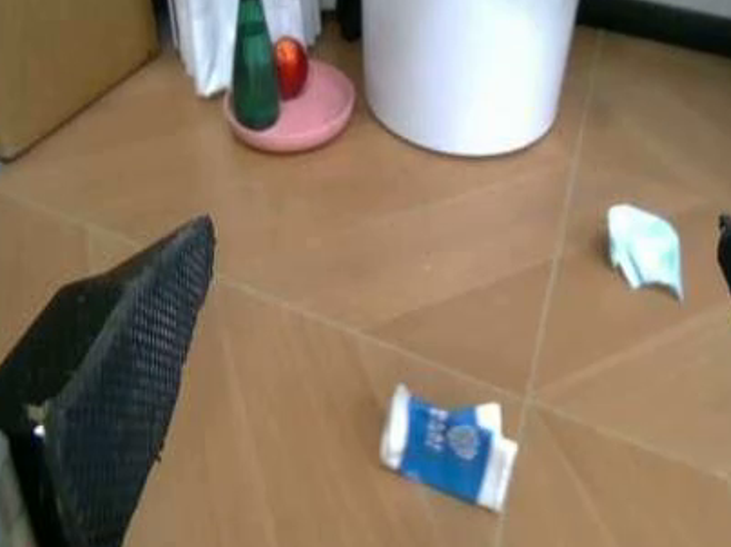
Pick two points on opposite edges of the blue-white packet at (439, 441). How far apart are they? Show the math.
Actual span ≈ 11.9 cm
Edges: (386, 428), (514, 461)
Apparent span = √((514 - 386)² + (461 - 428)²) = 132 px
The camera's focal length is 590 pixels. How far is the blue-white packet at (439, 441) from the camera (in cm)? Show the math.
Distance = focal length · actual span / apparent span = 590 · 11.9 / 132 = 53.2 cm
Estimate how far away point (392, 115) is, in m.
0.941
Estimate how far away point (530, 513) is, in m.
0.552
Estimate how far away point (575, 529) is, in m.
0.543
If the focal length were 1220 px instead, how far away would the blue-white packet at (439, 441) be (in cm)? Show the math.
Distance = focal length · actual span / apparent span = 1220 · 11.9 / 132 = 110.0 cm
